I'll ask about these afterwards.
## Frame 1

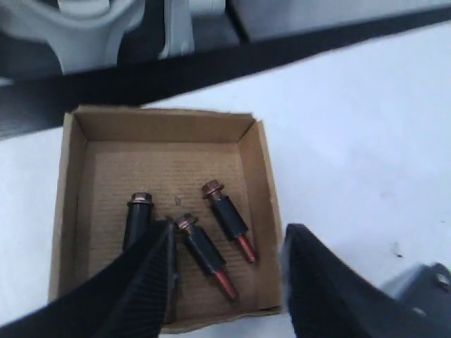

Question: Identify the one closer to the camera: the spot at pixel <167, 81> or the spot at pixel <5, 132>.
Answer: spot at pixel <5, 132>

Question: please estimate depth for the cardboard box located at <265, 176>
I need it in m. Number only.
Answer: 0.285

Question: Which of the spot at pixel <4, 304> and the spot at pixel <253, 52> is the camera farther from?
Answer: spot at pixel <253, 52>

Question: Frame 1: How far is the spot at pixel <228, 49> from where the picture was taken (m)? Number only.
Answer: 0.388

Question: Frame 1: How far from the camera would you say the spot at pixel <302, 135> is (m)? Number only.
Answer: 0.358

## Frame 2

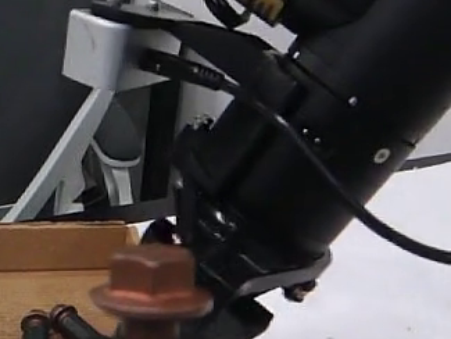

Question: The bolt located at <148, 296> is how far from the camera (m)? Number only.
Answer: 0.111

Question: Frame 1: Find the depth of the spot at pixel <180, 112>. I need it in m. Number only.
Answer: 0.292

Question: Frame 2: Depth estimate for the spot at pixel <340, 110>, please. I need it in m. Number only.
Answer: 0.235

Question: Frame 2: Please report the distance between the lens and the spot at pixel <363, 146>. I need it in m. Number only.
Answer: 0.239

